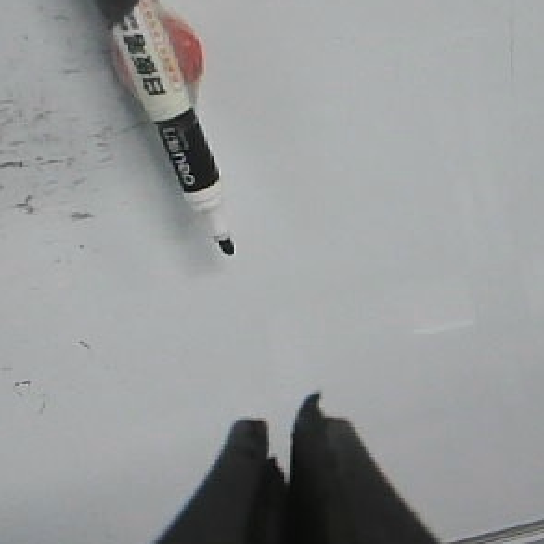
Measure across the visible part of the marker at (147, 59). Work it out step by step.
Real span ≈ 1.8 cm
Edges: (123, 69), (175, 48)
Span in pixels = √((175 - 123)² + (69 - 48)²) = 56 px
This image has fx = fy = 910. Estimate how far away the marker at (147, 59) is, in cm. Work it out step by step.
Depth = focal length · real span / span in pixels = 910 · 1.8 / 56 = 29.2 cm
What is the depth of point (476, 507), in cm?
45.1
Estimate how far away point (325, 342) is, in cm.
38.8
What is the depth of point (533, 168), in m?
0.367
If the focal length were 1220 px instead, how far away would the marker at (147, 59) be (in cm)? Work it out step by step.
Depth = focal length · real span / span in pixels = 1220 · 1.8 / 56 = 39.2 cm
